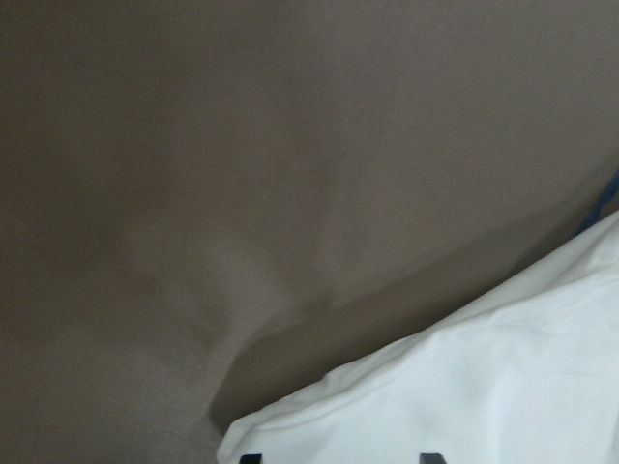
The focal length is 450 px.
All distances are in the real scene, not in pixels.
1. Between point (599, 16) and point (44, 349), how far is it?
24.3 cm.
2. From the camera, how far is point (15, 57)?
11.8 cm.
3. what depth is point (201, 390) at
17.1 cm.
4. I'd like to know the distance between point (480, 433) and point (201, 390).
12.7 cm.
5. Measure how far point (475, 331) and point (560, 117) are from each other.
9.9 cm.
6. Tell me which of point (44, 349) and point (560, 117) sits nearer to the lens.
Point (44, 349).
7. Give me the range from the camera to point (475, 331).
18.9 cm.
